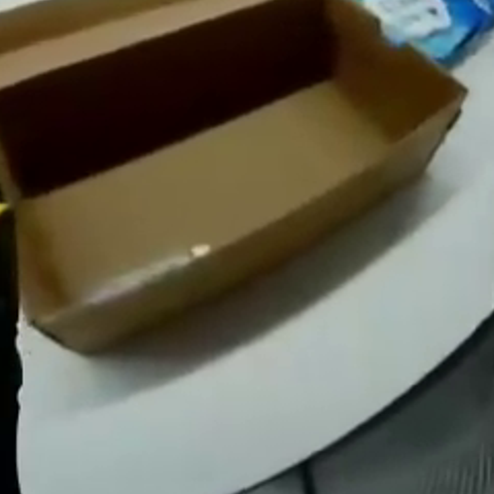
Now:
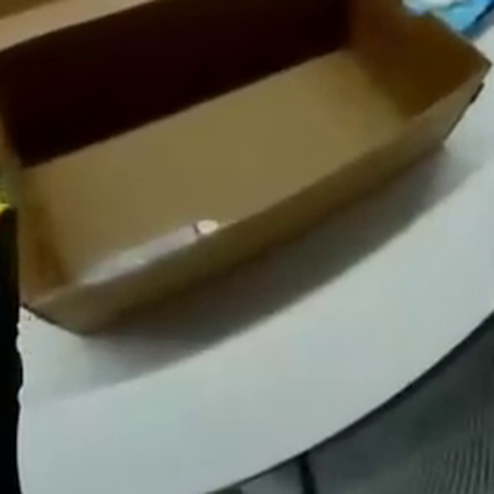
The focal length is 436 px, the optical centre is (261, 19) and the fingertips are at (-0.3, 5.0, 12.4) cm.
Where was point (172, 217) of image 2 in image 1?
[169, 242]
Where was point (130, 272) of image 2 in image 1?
[129, 292]
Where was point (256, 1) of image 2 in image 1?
[244, 37]
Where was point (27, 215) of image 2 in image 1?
[29, 240]
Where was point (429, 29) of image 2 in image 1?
[407, 60]
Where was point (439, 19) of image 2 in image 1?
[417, 50]
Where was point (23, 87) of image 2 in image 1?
[26, 122]
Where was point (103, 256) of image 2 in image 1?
[105, 278]
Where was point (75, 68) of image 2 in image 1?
[74, 104]
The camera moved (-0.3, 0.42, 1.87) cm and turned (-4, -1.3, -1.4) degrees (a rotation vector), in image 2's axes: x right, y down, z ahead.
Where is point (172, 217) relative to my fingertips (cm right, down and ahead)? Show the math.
In image 1: (169, 242)
Lens distortion: too large to triangulate
Depth by eye ≈ 25.0 cm
Right of the camera ≈ -5.6 cm
Down from the camera ≈ 12.5 cm
From the fingertips = (right, down, depth) − fingertips = (-5.6, 12.5, 25.0) − (-0.3, 5.0, 12.4) = (-5.3, 7.5, 12.6) cm
Between the fingers? no
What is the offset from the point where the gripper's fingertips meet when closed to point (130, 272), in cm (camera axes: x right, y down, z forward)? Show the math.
In image 1: (129, 292)
Lens distortion: too large to triangulate
Depth by eye ≈ 15.1 cm
Right of the camera ≈ -5.4 cm
Down from the camera ≈ 10.4 cm
From the fingertips = (right, down, depth) − fingertips = (-5.4, 10.4, 15.1) − (-0.3, 5.0, 12.4) = (-5.1, 5.4, 2.7) cm
Between the fingers? no
